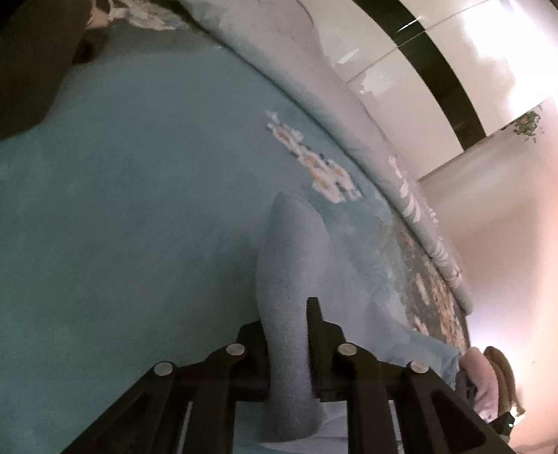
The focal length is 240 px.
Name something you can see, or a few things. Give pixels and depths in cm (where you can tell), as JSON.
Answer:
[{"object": "bedspread", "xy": [109, 200], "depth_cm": 12.1}, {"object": "grey sock", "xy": [290, 277]}]

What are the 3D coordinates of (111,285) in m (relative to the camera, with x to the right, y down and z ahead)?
(-0.091, 0.030, 0.101)

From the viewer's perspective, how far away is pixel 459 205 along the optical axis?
232.3 cm

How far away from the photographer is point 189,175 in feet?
0.593

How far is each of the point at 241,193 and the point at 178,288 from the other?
112 millimetres

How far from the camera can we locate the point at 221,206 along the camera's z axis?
190mm

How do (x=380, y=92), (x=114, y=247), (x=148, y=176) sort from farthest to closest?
(x=380, y=92)
(x=148, y=176)
(x=114, y=247)

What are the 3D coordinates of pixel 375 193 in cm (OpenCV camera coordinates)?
(22.7, -8.1, 52.8)

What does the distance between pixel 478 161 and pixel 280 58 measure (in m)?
3.422

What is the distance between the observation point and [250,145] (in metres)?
0.270

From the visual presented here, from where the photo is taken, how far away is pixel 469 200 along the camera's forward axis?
2.228 meters

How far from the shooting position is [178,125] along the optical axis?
199mm

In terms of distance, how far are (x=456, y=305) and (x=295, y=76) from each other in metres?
1.057

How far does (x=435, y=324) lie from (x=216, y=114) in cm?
60.8

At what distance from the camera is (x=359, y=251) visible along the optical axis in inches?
12.64

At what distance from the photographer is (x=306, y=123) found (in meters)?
0.451

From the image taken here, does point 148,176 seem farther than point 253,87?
No

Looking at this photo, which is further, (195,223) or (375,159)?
(375,159)
